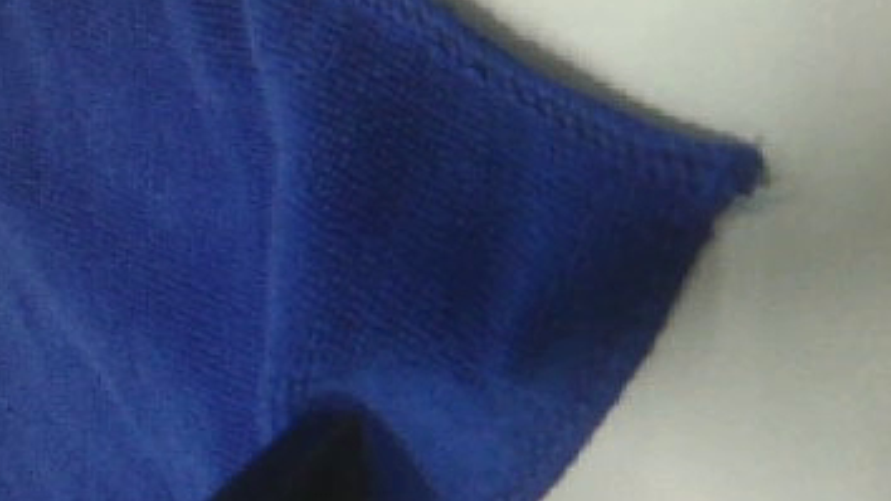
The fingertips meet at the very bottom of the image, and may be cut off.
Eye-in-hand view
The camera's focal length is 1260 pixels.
[request] how far is the royal-blue towel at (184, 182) off the gripper centerline, left or right? Reply in plain English.
[reply] I'd say 6.1 centimeters to the left.
[request] How far must I push the gripper forward so the fingertips line up with the royal-blue towel? Reply in plain English.
[reply] About 6.3 centimeters.
